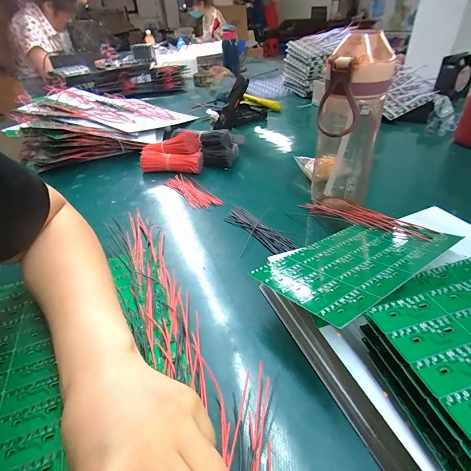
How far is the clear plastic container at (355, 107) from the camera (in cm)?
38.6
